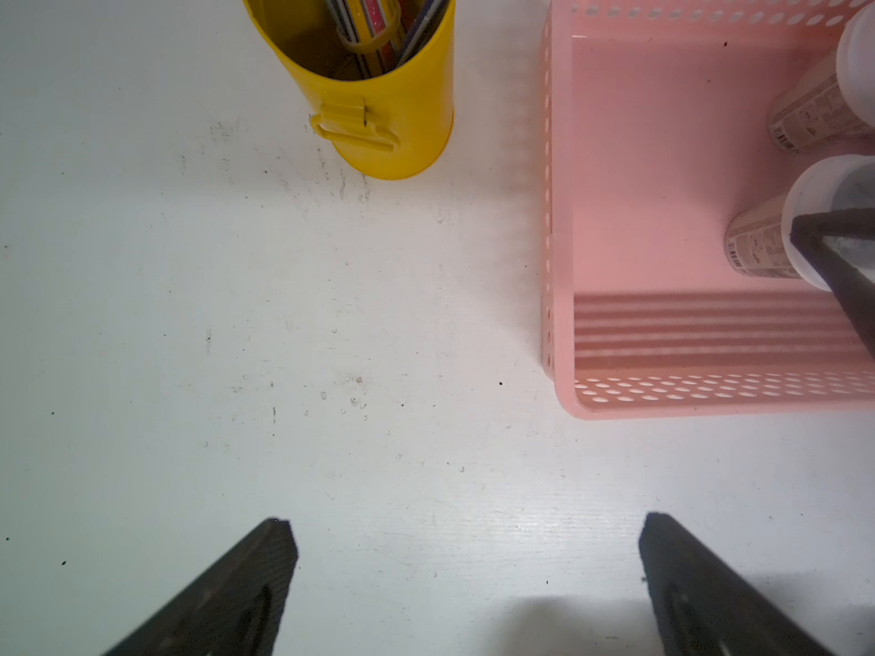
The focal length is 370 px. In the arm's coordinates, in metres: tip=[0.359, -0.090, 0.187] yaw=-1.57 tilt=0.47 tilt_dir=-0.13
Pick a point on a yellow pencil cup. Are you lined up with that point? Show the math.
Yellow pencil cup: pixel (370, 113)
Where the gripper would land: (454, 397)
Offset right in the image ≈ -0.041 m
Offset up in the image ≈ 0.141 m
Image right, in the arm's axes = (cos(yaw), sin(yaw)) = (cos(-1.57), sin(-1.57)) = (0.001, -1.000)
Image up, in the arm's axes = (-sin(yaw), cos(yaw)) = (1.000, 0.001)
Move = offset right × image right + offset up × image up = -0.041 × (0.001, -1.000) + 0.141 × (1.000, 0.001) = (0.141, 0.041) m
Goal = tip + move = (0.359, -0.090) + (0.141, 0.041) = (0.500, -0.049) m
Length of the move = √(0.141² + 0.041²) = 0.147 m
Lined up (within 0.02 m)? 0.147 ≥ 0.02, so no
